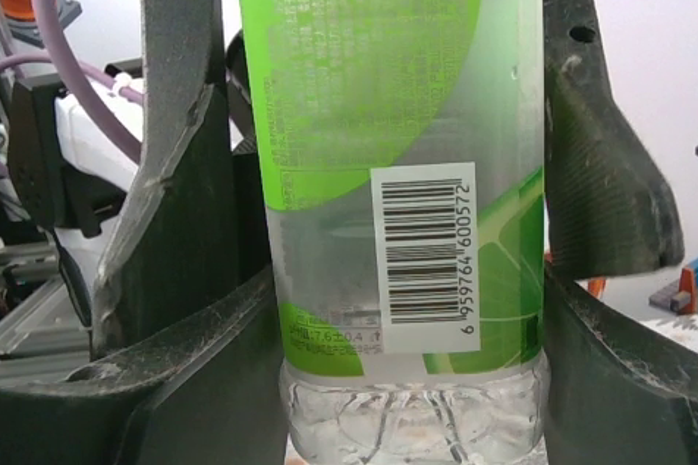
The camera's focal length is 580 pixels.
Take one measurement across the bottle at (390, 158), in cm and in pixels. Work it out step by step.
Actual size ≈ 4.8 cm
Opposite edges: (260, 158), (543, 158)
Size in the image = 543 - 260 = 283 px
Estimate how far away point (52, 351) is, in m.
0.914
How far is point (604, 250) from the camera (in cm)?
10.2
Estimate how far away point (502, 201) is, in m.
0.096
